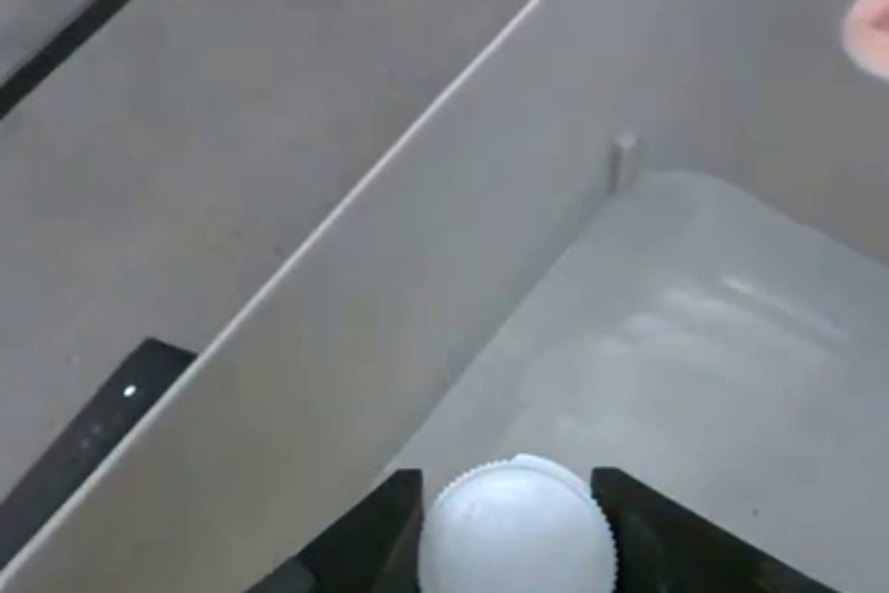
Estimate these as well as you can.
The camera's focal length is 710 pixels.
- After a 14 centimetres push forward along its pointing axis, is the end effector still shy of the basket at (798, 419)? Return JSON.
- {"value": false}
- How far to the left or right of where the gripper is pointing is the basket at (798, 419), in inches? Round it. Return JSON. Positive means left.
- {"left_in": -3}
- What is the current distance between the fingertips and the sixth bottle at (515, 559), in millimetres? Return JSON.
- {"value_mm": 22}
